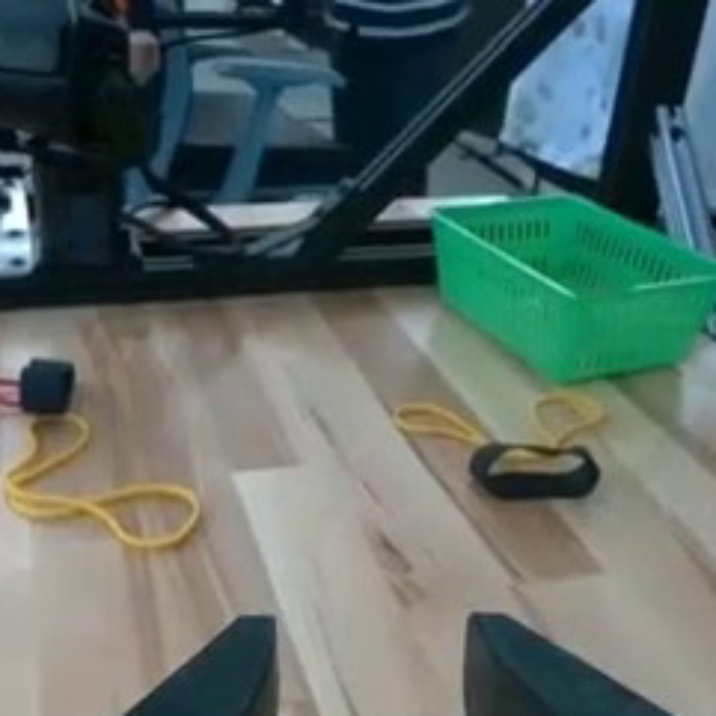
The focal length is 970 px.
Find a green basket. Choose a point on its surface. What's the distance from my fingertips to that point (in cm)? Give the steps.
Where the fingertips would meet: at (383, 664), depth: about 11.0 cm
Green basket: at (574, 304), depth: about 48.2 cm
Forward = object depth - fingertip depth = 48.2 - 11.0 = 37.2 cm
Right of the fingertips: about 13.1 cm
Down from the fingertips: about -11.5 cm
Distance = sqrt(forward^2 + right^2 + down^2) = sqrt(37.2^2 + 13.1^2 + (-11.5)^2) = 41.1 cm
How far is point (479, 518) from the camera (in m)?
0.41
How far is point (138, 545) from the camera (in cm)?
38.5
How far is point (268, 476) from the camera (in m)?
0.43
